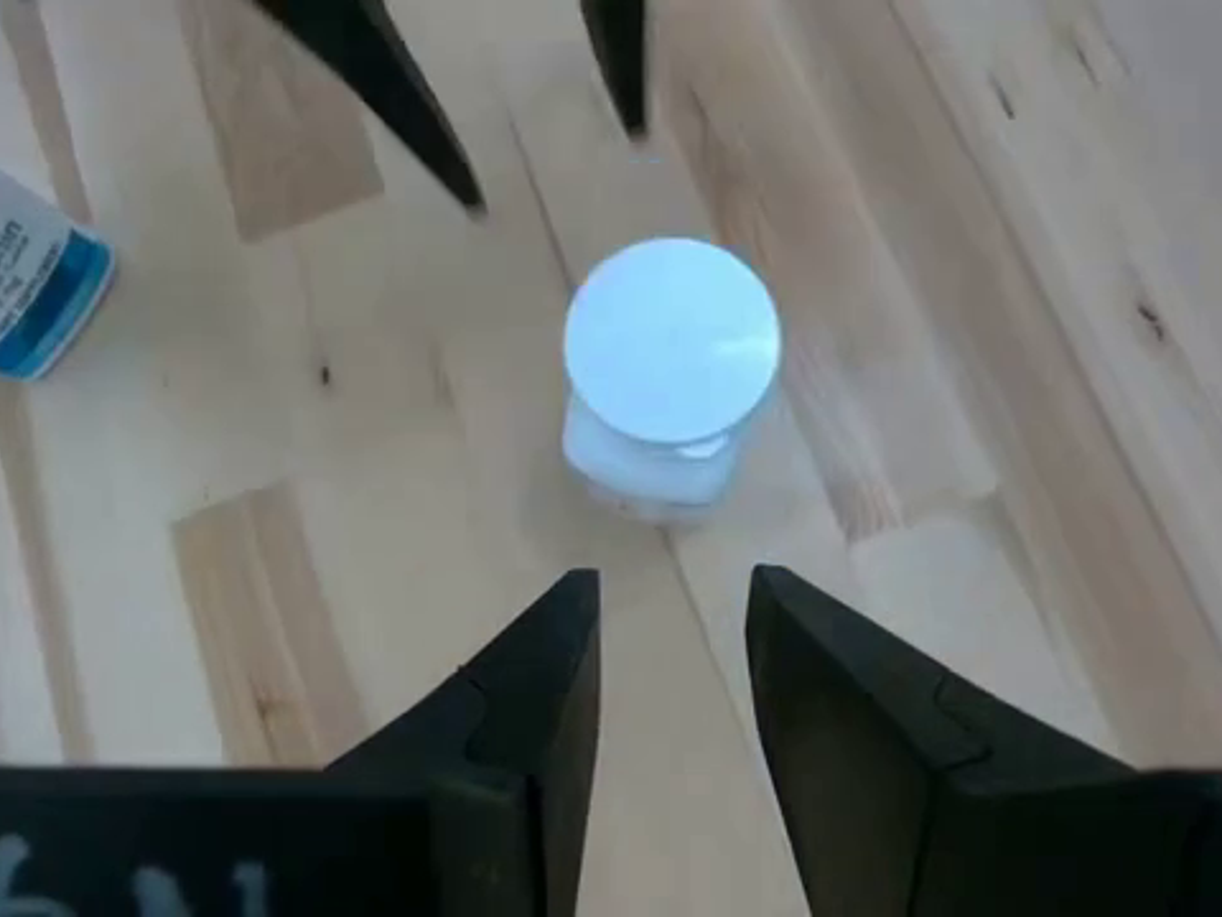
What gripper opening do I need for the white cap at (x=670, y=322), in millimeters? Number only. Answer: 38
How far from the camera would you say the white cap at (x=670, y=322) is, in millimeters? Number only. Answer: 149
